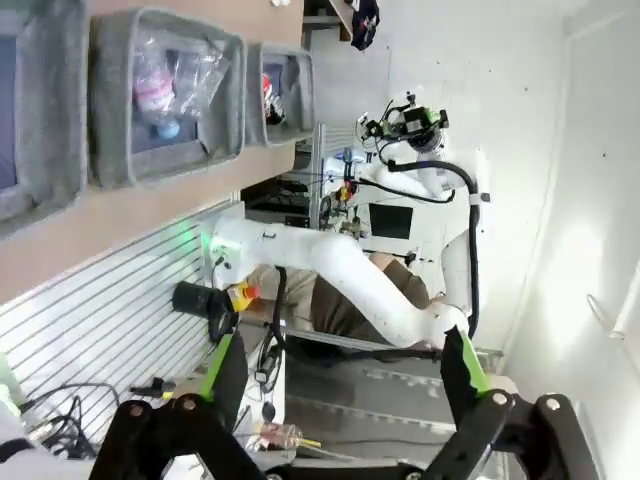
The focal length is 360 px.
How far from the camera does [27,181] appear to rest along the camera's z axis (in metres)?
0.280

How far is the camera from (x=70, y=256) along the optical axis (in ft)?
1.214

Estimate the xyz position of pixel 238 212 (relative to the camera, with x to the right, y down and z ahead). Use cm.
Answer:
(-25.5, -9.9, 107.0)

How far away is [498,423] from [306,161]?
2.326m

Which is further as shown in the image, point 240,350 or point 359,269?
point 359,269

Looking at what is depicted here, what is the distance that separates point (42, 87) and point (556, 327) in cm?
338.9

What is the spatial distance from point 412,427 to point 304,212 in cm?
241.4

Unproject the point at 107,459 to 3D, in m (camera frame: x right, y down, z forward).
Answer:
(-0.055, 0.055, 0.069)

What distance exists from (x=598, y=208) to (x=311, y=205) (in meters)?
2.107

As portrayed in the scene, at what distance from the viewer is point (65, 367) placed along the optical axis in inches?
19.75

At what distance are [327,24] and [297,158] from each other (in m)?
1.561

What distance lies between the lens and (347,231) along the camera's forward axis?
2518mm

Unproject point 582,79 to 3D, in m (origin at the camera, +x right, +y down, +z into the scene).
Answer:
(2.241, -1.434, 2.321)

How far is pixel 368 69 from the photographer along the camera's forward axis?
3.237 m

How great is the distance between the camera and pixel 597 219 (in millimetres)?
2127

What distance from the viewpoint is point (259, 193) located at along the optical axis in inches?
92.78

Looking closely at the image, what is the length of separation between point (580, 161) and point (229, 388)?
3.299 metres

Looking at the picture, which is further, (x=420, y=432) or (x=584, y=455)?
(x=420, y=432)

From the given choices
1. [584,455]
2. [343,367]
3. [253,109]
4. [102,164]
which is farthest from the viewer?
[343,367]

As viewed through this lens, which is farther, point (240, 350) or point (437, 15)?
point (437, 15)

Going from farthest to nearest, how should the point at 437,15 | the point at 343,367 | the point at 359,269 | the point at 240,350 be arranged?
1. the point at 343,367
2. the point at 437,15
3. the point at 359,269
4. the point at 240,350

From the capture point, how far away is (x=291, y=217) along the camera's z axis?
218.7 centimetres

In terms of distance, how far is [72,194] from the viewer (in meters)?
0.289
